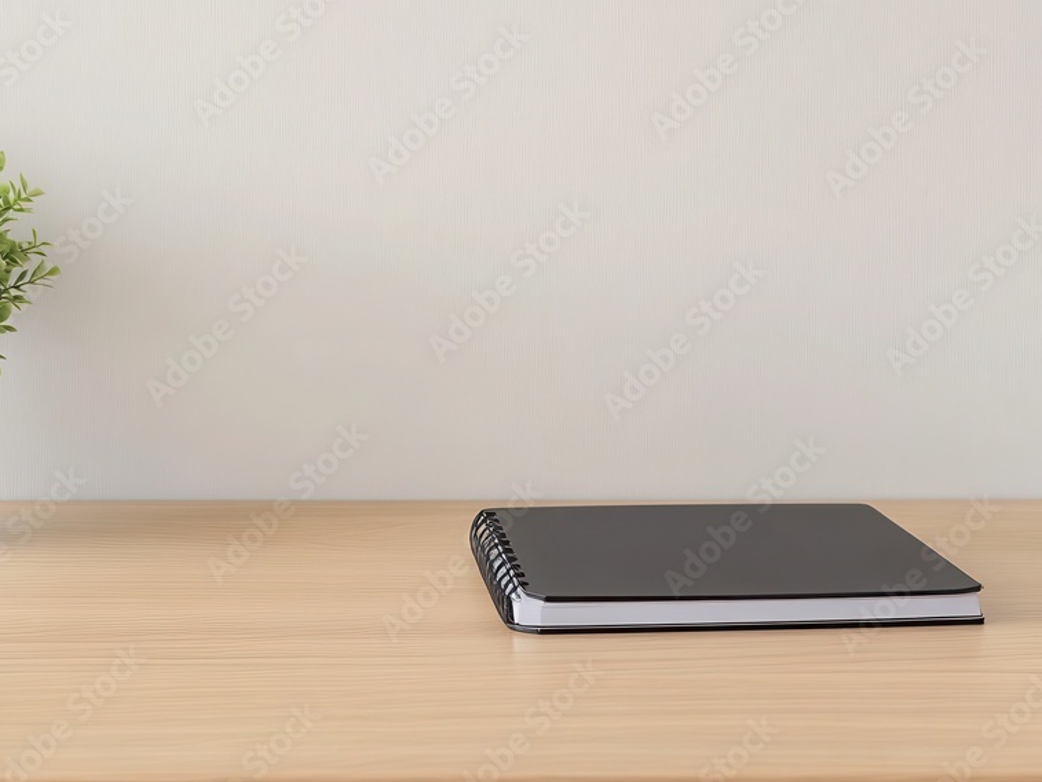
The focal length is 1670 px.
1. What's the depth of the notebook in this frame?
Around 62.7 cm.
2. open gripper how much for the spiral binding?
Maybe 1.5 cm.
3. How far does the spiral binding lie from the point of view of this shot?
Approximately 63.2 cm.
